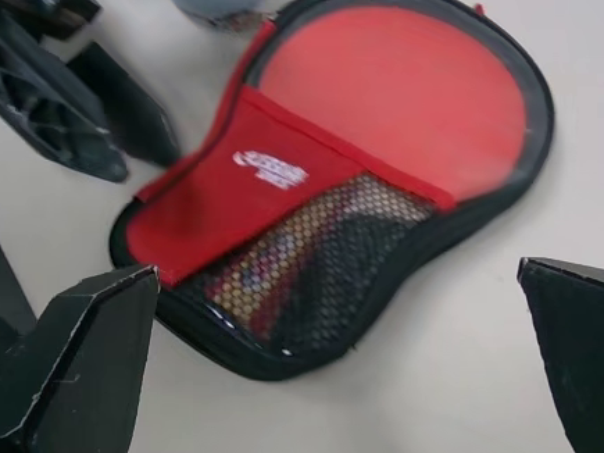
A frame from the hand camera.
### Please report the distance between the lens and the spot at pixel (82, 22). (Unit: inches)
About 9.0 inches.

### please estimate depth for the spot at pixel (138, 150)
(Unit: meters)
About 0.267 meters.

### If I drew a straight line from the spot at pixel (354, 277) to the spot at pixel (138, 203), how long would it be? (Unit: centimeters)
About 10.5 centimeters.

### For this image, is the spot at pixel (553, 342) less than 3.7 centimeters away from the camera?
No.

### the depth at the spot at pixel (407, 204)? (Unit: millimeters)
About 265 millimeters.

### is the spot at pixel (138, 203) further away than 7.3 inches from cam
Yes.

